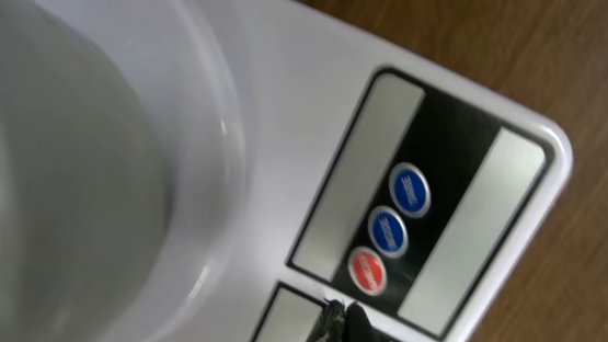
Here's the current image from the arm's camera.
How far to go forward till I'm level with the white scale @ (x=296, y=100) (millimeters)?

Around 37 millimeters.

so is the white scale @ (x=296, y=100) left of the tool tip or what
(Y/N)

Y.

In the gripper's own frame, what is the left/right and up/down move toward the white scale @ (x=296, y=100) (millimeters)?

16 millimeters left / 52 millimeters up.

